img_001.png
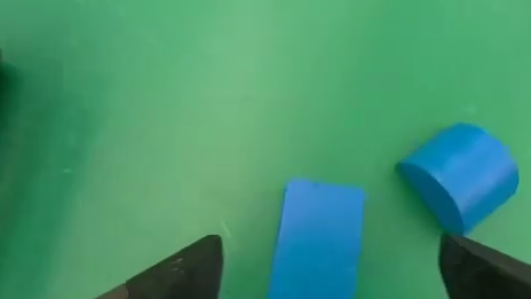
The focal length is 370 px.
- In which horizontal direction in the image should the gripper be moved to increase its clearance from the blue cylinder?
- left
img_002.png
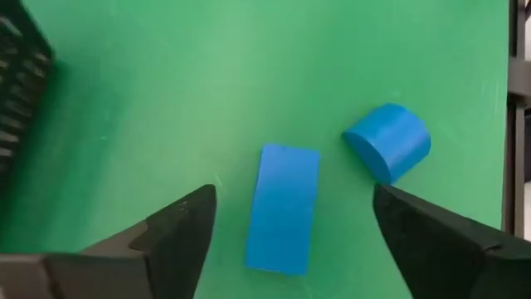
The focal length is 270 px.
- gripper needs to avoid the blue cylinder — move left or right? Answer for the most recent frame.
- left
